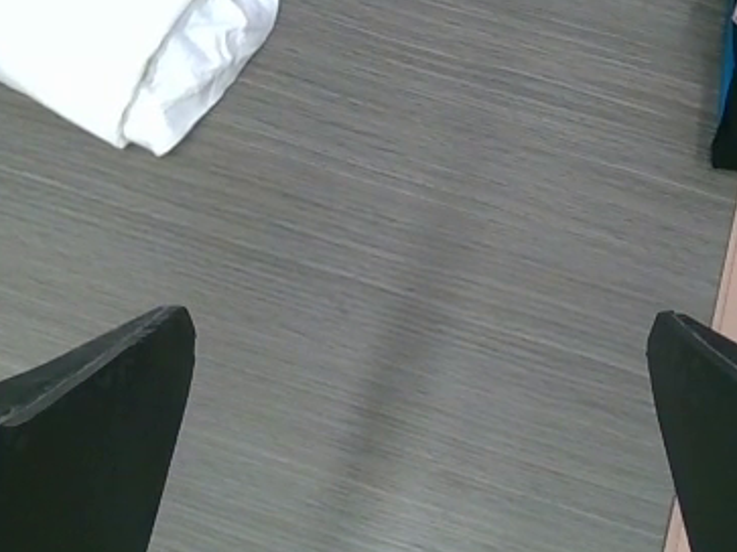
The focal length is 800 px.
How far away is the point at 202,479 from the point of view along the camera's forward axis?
349mm

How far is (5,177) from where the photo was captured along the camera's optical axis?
1.254 ft

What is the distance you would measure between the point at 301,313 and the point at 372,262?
0.039 m

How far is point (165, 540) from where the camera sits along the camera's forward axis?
0.345m

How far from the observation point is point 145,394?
13.0 cm

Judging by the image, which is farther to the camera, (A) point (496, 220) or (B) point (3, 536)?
(A) point (496, 220)

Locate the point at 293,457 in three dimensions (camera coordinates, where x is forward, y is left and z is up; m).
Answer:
(0.348, 0.031, -0.077)

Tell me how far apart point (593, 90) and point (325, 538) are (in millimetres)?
238

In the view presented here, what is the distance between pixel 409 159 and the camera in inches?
14.60

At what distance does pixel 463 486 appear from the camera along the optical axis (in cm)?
34.1

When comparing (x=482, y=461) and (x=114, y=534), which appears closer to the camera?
(x=114, y=534)

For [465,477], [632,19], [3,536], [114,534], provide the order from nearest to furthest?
[3,536]
[114,534]
[465,477]
[632,19]

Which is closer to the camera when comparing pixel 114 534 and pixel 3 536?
pixel 3 536

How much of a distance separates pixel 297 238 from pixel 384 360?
6.8cm

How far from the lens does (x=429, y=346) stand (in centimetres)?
35.3

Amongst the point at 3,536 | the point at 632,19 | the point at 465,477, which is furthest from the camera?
the point at 632,19

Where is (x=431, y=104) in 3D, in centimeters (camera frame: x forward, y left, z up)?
(37.6, -3.0, 8.2)

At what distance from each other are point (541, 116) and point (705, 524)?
27.9 cm

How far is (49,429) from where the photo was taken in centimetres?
9.9

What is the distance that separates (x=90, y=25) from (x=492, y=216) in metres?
0.201

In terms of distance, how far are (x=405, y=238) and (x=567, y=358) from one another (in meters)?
0.090

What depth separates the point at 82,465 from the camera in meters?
0.108

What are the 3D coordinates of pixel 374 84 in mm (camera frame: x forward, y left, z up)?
(379, -3, 92)
